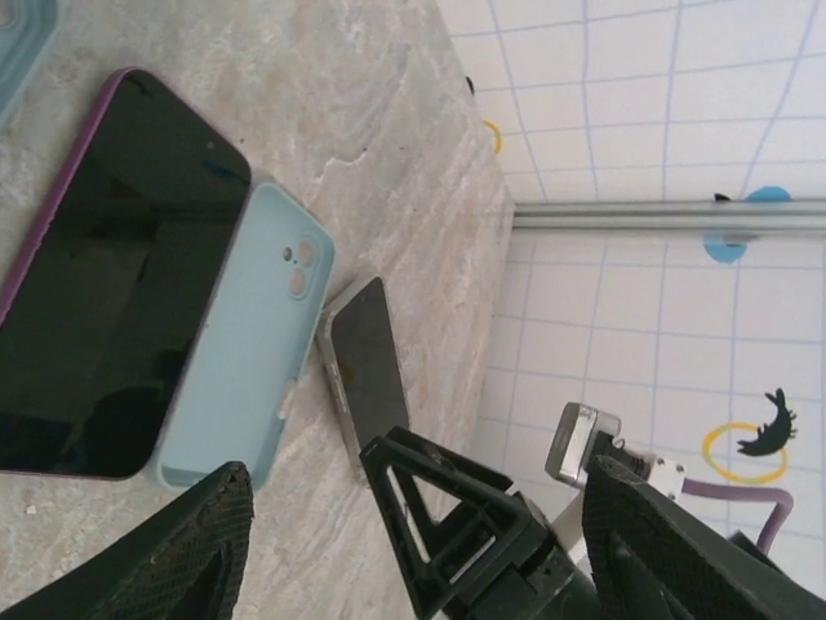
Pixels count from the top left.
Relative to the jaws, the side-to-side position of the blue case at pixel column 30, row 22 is 4.7 inches left.
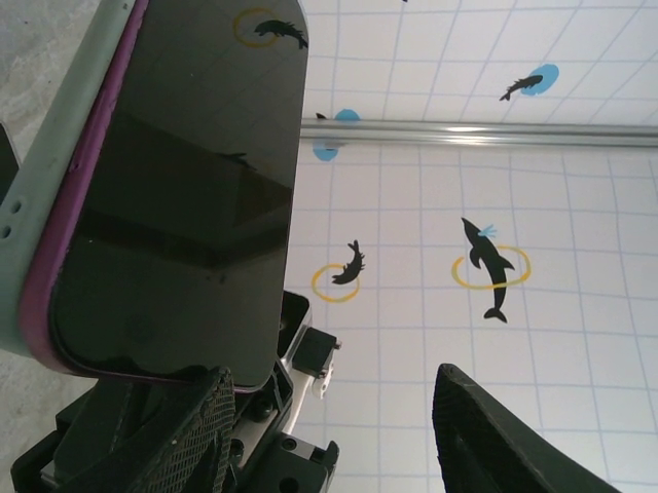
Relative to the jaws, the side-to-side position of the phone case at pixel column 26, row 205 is 2.1 inches left.
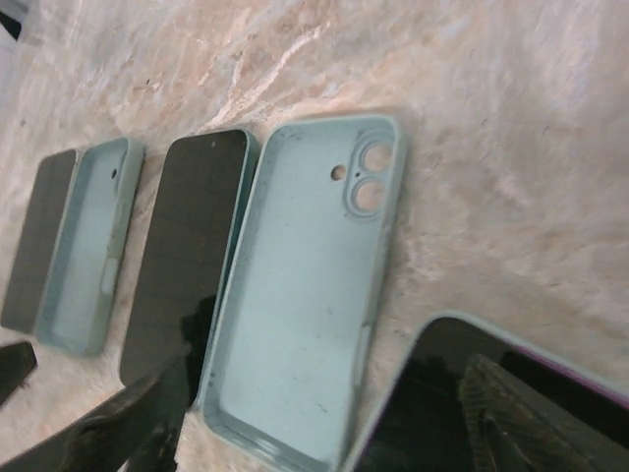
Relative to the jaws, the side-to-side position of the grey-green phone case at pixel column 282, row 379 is 0.7 inches left.
